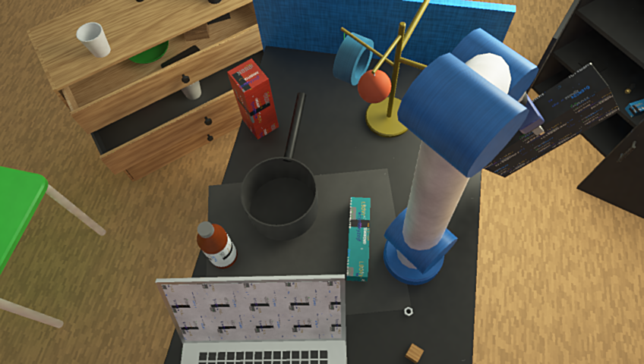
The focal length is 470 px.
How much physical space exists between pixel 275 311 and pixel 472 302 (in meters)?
0.423

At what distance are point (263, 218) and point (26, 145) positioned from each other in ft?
5.376

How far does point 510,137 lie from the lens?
1.822 ft

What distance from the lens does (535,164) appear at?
79.95 inches

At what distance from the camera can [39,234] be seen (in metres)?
1.976

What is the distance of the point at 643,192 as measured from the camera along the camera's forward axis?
1.783m

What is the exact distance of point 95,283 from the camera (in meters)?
1.870

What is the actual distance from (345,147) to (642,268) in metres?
1.378

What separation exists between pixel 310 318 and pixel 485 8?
0.803 metres

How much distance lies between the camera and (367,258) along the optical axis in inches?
40.43

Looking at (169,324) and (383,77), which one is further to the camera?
(169,324)

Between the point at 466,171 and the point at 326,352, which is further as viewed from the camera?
the point at 326,352

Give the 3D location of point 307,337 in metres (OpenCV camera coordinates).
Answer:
(-0.030, 0.319, 0.969)

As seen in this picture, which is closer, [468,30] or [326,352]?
[326,352]

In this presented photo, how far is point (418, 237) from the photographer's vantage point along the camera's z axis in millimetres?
845

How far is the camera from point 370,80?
36.39 inches

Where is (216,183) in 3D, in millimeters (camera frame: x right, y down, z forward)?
(-455, 5, 2052)

